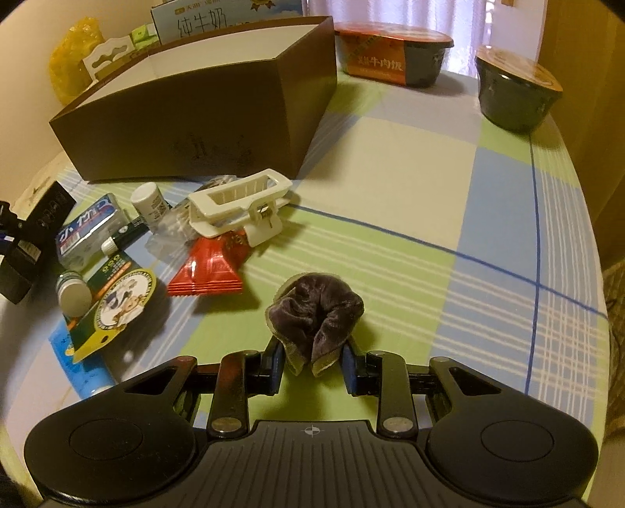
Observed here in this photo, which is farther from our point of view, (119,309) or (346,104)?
(346,104)

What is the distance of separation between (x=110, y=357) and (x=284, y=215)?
182 mm

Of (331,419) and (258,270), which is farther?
(258,270)

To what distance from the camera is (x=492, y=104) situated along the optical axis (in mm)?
278

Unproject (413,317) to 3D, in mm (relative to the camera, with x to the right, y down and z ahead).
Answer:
(66, 30, 178)

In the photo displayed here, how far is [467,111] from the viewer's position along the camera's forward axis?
0.322 m

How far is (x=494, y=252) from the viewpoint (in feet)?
0.649

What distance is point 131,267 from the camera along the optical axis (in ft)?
0.704

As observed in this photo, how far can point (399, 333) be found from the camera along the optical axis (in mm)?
173

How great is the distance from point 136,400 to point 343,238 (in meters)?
0.183

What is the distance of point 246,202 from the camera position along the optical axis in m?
0.197

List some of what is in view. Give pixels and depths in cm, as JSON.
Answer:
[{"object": "dark scrunchie", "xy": [316, 313], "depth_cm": 12.7}]

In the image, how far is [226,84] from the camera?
184mm

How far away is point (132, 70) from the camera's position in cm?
33.9

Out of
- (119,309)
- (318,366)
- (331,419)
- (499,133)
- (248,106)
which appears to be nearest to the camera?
(318,366)

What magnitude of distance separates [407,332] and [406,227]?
8.7 cm

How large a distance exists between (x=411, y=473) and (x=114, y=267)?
269 millimetres

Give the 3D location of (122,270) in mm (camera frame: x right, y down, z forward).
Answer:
(-163, 0, 215)
